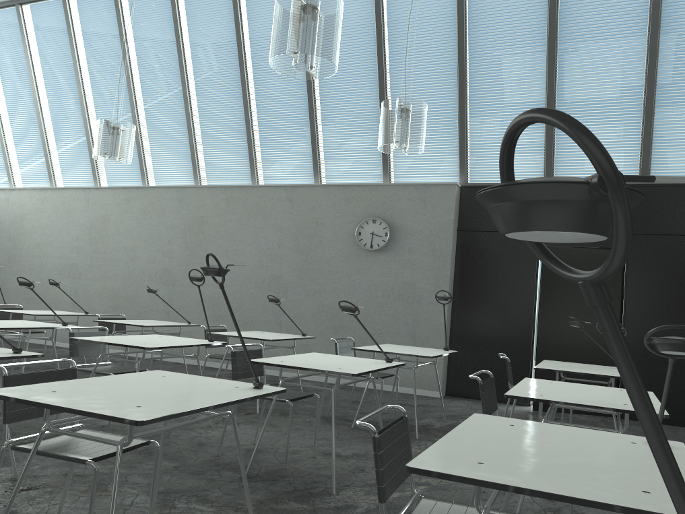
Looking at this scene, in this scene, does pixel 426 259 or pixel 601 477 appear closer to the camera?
pixel 601 477

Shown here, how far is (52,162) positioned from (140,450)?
7.63 m

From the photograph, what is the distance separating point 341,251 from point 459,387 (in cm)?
220

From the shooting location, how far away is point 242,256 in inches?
321

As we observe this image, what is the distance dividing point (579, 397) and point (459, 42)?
5120 mm

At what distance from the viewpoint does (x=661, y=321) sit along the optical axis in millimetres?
6281

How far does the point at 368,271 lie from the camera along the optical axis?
7.41 m

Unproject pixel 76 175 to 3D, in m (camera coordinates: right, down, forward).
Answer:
(-4.36, -1.34, 9.80)

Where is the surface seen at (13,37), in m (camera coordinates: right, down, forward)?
(-5.29, -3.53, 9.61)

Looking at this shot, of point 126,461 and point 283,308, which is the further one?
point 283,308

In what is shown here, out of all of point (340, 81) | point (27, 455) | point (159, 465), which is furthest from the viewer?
point (340, 81)

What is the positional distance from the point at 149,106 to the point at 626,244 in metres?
9.33

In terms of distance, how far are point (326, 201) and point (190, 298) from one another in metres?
2.43

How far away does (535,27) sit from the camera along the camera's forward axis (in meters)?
6.63

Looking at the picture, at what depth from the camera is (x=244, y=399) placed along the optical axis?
7.39 feet

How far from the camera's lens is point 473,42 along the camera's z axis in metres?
6.92

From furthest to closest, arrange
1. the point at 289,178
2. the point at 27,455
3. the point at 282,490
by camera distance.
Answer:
the point at 289,178 → the point at 27,455 → the point at 282,490

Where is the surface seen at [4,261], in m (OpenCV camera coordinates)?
(-5.66, 0.07, 10.01)

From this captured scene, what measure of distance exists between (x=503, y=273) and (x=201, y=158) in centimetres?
464

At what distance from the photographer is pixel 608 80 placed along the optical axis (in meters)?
6.42

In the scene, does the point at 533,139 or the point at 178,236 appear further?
the point at 178,236

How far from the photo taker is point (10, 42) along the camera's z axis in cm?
971

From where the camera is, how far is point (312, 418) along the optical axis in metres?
5.21
